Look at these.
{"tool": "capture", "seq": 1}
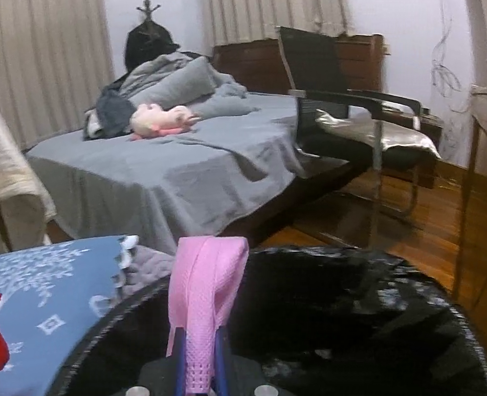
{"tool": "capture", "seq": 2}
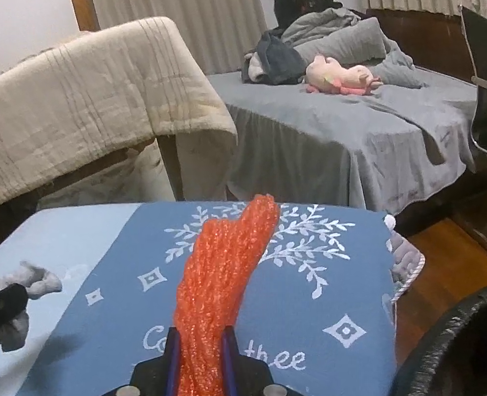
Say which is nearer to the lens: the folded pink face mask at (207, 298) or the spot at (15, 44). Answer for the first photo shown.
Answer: the folded pink face mask at (207, 298)
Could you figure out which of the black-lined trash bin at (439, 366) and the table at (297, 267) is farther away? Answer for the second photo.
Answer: the table
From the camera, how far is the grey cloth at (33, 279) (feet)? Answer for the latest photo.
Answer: approximately 0.5 ft
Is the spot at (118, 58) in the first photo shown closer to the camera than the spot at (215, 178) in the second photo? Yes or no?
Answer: no
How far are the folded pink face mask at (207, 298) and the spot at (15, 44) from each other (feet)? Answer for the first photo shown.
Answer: approximately 9.6 ft
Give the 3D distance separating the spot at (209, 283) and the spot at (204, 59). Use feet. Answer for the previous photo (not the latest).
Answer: approximately 5.5 ft
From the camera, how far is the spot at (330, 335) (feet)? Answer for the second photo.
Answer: approximately 0.7 ft
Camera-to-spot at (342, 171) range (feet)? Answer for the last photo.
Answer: approximately 2.4 ft
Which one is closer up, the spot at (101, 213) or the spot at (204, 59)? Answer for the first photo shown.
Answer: the spot at (101, 213)
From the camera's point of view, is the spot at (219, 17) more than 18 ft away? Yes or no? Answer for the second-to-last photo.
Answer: no
